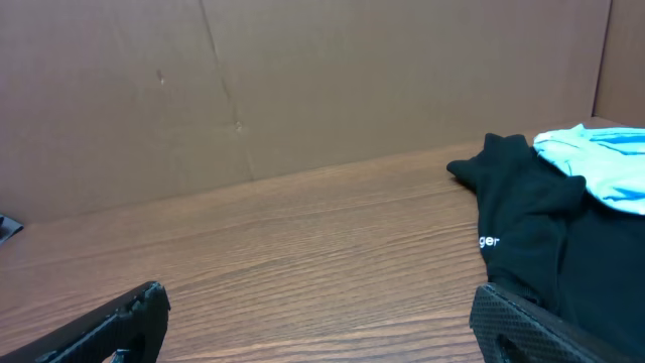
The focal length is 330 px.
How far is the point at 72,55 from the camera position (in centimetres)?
51.7

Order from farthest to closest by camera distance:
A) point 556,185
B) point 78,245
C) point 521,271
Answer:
point 78,245, point 556,185, point 521,271

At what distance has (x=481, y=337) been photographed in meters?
0.09

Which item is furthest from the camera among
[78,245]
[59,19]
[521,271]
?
[78,245]

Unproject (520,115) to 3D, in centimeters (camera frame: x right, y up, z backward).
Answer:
(37.9, 12.2, -61.2)

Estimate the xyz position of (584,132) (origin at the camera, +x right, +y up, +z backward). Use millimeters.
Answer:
(399, 72, -489)

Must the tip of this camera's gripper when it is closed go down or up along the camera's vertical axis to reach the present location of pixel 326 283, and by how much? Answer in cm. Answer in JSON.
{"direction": "down", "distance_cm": 7.8}

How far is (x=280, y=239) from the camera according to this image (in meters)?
0.45

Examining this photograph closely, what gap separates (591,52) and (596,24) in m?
0.04

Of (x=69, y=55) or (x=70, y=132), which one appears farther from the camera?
(x=70, y=132)

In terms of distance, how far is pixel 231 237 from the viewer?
0.48 m

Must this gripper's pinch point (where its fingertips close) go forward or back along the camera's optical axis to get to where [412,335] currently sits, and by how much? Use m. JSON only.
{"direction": "forward", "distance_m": 0.186}

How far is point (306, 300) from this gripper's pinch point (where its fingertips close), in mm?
261

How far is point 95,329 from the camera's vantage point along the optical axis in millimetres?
66

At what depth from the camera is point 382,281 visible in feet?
1.13

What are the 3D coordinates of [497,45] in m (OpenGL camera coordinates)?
(0.304, 0.229, -0.554)

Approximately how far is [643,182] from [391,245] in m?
0.29

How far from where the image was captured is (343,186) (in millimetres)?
558

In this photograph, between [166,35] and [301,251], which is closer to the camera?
[301,251]

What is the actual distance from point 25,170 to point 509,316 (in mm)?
788

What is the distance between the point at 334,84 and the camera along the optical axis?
0.56 m

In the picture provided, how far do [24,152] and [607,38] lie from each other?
1.05 m

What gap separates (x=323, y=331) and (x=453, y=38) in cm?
49.9

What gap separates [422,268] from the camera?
35.0 centimetres

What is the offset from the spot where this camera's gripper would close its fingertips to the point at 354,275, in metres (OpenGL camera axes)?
(0.038, -0.070, -0.265)

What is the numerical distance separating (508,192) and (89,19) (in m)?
0.65

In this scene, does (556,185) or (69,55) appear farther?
(69,55)
